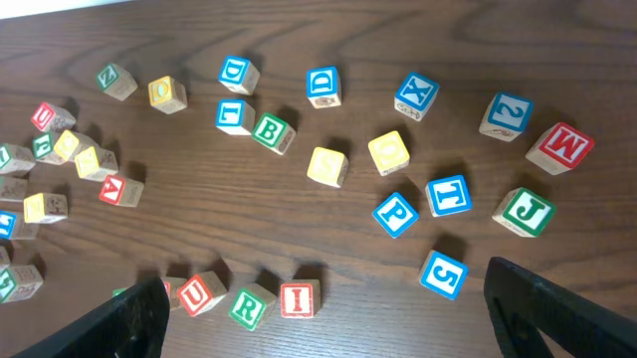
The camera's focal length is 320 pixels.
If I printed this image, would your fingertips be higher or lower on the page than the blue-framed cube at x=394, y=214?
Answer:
lower
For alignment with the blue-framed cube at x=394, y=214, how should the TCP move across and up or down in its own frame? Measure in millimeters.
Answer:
68 millimeters right, then 76 millimeters down
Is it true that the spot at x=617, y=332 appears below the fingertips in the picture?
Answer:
yes
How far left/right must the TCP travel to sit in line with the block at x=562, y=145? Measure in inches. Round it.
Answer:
8 inches right
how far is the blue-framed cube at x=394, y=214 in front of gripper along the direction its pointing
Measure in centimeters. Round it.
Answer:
17 centimeters
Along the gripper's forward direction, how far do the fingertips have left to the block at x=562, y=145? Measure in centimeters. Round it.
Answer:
18 centimeters
